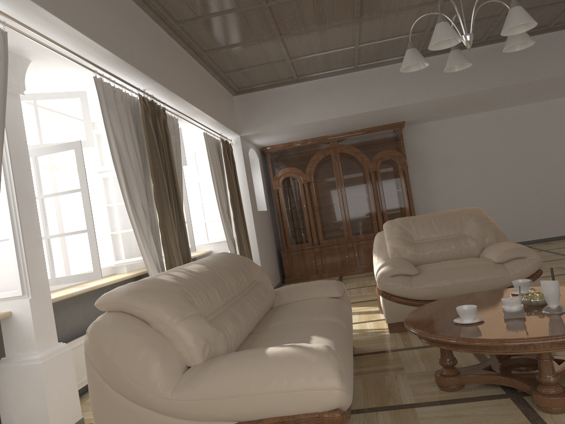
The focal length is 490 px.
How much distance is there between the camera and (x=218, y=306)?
8.23 ft

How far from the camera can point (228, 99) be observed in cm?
641

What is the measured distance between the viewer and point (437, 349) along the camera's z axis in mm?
3423

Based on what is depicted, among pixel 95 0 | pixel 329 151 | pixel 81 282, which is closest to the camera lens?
pixel 95 0

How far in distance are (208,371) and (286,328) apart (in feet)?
2.71

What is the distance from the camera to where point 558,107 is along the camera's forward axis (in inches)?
317

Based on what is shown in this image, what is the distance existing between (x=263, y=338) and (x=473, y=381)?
1149 mm

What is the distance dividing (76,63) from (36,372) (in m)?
1.84

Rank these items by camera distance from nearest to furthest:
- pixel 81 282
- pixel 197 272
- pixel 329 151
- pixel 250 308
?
pixel 197 272 → pixel 250 308 → pixel 81 282 → pixel 329 151

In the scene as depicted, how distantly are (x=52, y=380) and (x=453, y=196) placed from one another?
23.1 ft

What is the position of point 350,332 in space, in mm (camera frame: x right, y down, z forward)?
(400, 705, 2874)

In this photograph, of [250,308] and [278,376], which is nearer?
[278,376]

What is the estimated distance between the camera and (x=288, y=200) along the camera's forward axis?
8130mm

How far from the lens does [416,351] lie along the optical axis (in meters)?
3.45

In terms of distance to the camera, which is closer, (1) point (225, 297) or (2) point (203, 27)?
(1) point (225, 297)

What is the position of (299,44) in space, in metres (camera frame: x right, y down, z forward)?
(0.19, -1.81, 5.30)

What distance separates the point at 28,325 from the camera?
279 cm

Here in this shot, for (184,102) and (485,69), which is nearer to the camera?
(184,102)

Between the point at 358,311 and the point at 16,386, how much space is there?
3.25m

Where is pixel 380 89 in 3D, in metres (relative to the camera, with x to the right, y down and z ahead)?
(1.30, -1.62, 6.49)

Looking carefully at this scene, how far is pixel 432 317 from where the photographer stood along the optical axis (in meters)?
2.75

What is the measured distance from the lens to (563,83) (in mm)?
6781

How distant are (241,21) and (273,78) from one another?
1.98 m
